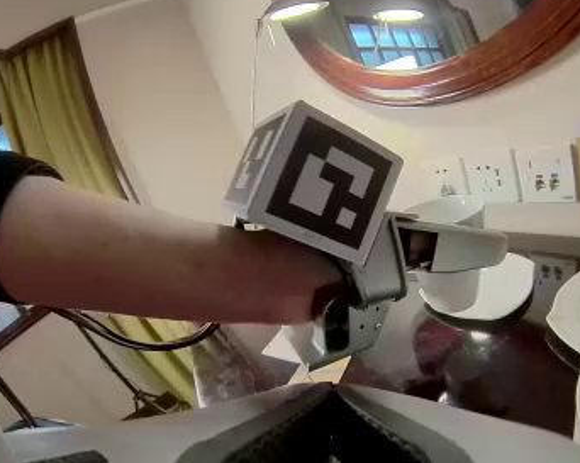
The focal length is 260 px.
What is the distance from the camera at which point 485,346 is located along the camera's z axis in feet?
0.652

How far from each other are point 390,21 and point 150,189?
1.144 m

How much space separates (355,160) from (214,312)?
11.9 centimetres

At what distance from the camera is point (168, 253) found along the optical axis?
143mm

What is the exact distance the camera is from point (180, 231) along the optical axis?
0.495ft

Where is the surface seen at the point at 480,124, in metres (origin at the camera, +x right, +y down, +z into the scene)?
(0.303, -0.182, 0.333)

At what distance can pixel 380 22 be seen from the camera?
0.390 meters

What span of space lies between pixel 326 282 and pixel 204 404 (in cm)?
31.1

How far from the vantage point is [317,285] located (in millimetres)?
159

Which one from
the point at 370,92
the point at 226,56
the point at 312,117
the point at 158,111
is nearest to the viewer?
the point at 312,117

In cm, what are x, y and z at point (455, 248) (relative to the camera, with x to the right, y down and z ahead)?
(10.3, 1.0, 14.0)

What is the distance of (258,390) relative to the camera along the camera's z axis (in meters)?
0.307

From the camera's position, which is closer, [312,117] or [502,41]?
[312,117]

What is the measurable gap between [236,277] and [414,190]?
19.72 inches

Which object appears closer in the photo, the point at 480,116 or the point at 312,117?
the point at 312,117

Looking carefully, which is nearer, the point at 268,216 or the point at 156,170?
the point at 268,216

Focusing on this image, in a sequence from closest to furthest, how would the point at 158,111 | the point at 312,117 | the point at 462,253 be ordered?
the point at 312,117
the point at 462,253
the point at 158,111

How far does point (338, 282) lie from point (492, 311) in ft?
0.684

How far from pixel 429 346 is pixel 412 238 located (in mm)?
180

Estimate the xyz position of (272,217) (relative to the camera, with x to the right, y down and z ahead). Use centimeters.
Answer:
(-0.8, -0.6, 11.8)

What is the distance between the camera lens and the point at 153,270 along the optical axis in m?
0.140

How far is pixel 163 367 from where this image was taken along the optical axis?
1260 mm

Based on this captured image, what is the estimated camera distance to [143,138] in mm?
1120
